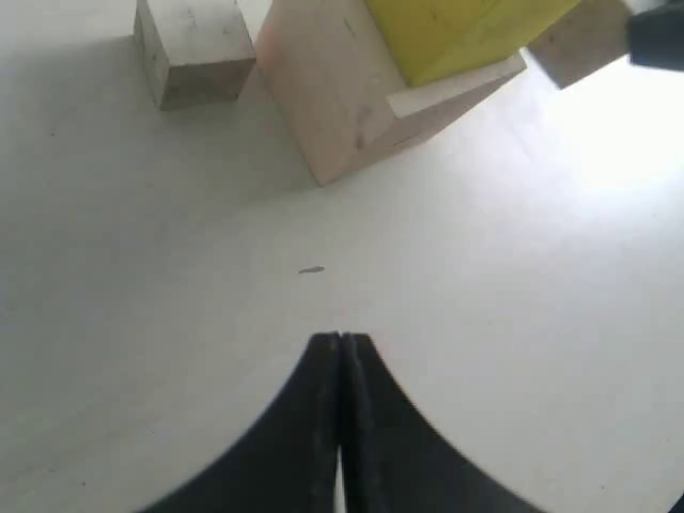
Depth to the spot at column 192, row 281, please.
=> 23 cm
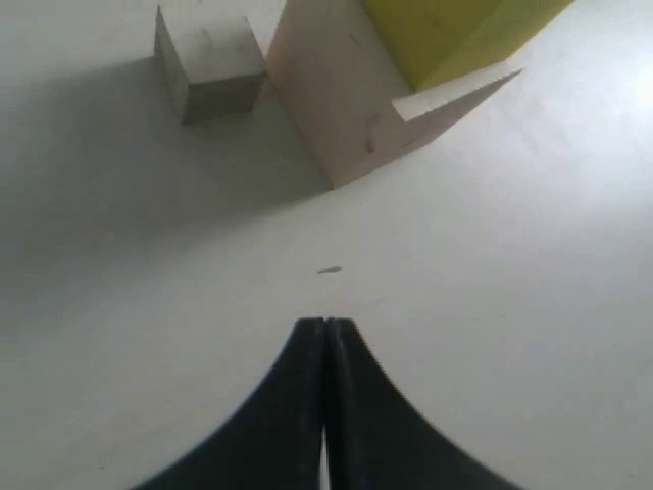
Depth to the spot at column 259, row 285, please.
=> 24 cm
